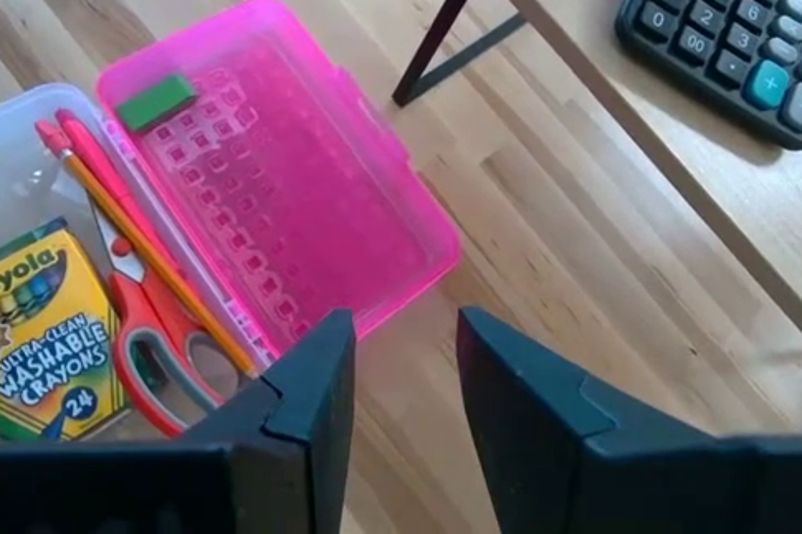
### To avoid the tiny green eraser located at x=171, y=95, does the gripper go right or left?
right

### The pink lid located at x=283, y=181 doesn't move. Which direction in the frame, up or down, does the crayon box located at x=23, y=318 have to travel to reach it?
up

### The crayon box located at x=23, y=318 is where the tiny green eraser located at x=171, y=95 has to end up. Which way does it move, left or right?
left

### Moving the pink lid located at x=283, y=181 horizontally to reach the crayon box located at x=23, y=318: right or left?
left

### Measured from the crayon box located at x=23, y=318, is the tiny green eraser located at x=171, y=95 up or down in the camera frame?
up

